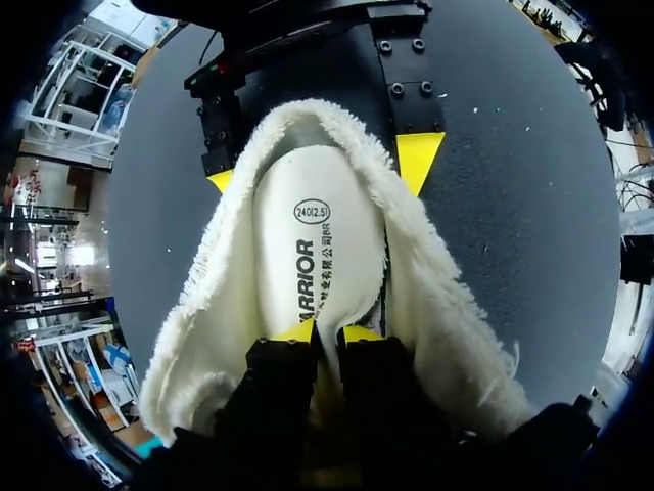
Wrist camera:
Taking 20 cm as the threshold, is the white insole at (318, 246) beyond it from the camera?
No
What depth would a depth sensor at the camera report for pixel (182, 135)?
About 15.6 cm
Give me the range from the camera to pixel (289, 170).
About 9.8 cm
